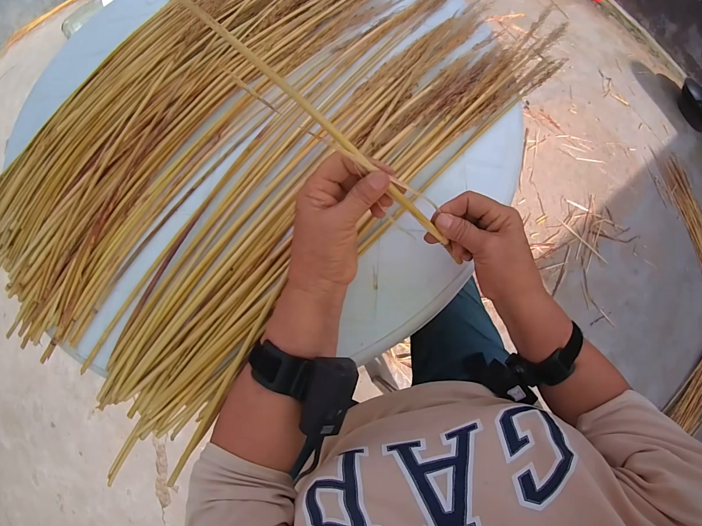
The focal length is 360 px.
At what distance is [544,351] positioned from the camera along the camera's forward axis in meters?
0.30

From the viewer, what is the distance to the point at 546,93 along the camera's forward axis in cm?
135.9

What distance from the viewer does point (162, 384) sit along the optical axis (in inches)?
12.63

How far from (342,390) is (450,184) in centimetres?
26.7

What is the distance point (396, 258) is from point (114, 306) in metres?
0.32

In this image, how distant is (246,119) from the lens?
407 millimetres

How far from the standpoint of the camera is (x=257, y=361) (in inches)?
11.42

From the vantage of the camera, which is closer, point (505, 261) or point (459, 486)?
point (459, 486)

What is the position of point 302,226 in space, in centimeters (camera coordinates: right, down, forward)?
(-3.8, -2.8, 27.8)

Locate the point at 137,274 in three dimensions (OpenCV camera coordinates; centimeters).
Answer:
(-24.2, 1.8, 35.4)

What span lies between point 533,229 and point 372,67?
3.145ft

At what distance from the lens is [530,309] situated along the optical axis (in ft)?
0.95

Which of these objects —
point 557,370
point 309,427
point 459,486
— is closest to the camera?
point 459,486

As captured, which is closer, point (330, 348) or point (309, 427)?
point (309, 427)

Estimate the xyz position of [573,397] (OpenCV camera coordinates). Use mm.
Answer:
(218, 142, 290)

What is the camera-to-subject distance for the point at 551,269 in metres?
1.12

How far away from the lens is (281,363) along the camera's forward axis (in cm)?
27.7

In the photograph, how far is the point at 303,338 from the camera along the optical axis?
0.916 feet

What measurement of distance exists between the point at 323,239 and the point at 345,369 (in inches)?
3.92

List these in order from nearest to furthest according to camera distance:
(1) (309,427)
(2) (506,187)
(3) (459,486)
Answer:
(3) (459,486) → (1) (309,427) → (2) (506,187)

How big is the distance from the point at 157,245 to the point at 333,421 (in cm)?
26.6

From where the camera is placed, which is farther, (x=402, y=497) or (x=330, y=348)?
(x=330, y=348)

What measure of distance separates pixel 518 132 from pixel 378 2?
1.045ft
